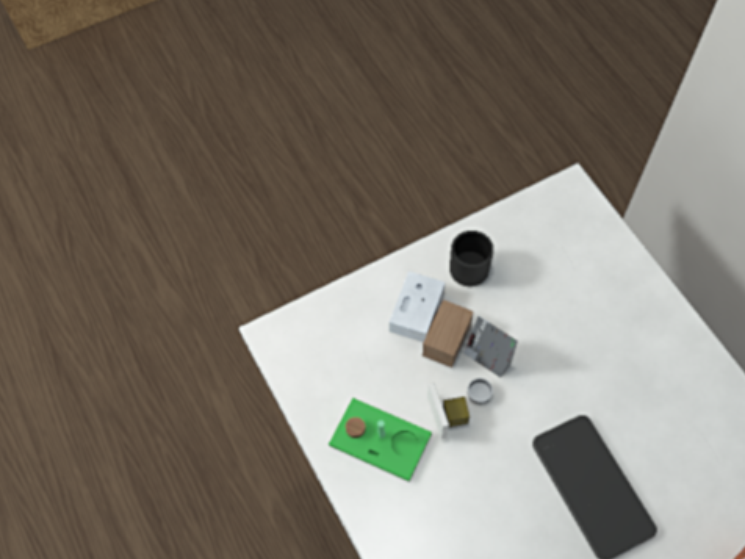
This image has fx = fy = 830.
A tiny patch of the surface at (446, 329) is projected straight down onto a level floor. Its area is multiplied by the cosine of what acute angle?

0°

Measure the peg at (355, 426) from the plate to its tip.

0.4 inches

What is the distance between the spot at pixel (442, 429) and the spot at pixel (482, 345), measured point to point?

4.6 inches

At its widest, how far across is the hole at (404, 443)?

1.2 inches

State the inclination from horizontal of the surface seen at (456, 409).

2°

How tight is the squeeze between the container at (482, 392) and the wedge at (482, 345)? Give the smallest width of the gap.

0.7 inches

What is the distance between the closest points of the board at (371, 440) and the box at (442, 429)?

0.3 inches

